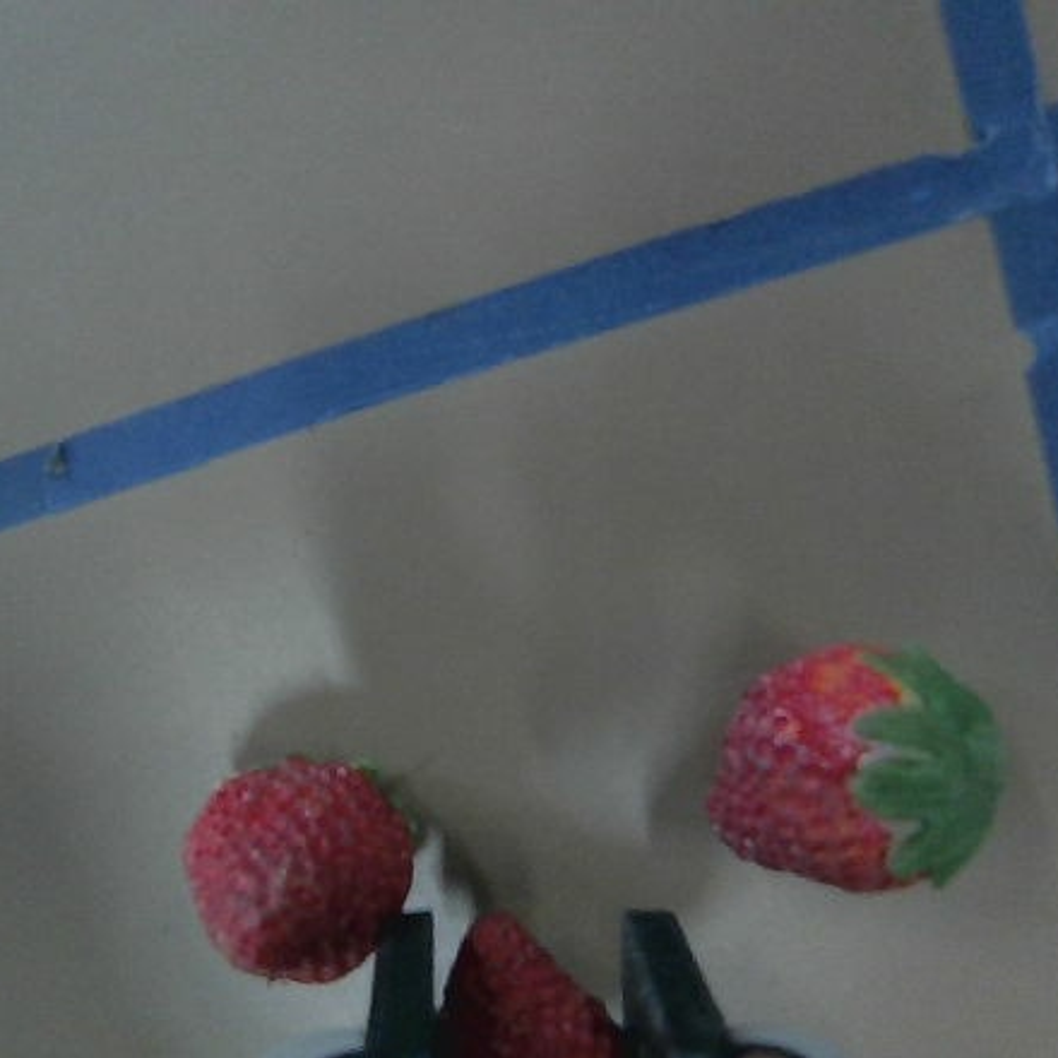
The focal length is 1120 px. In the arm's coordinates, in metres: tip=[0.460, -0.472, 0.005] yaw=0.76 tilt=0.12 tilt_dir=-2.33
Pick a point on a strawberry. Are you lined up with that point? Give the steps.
Strawberry: at (859, 775)
Going straight down, the gripper lands at: (528, 982)
Error right in the picture ≈ 0.041 m
Error up in the picture ≈ 0.036 m
Picture right, in the arm's axes = (cos(yaw), sin(yaw)) = (cos(0.76), sin(0.76)) = (0.725, 0.689)
Picture up, in the arm's axes = (-sin(yaw), cos(yaw)) = (-0.689, 0.725)
Move = error right · picture right + error up · picture up = 0.041 · (0.725, 0.689) + 0.036 · (-0.689, 0.725) = (0.005, 0.054) m
New position = tip + move = (0.460, -0.472) + (0.005, 0.054) = (0.465, -0.418) m
Length of the move = √(0.005² + 0.054²) = 0.054 m
Lined up (within 0.02 m)? 0.054 ≥ 0.02, so no
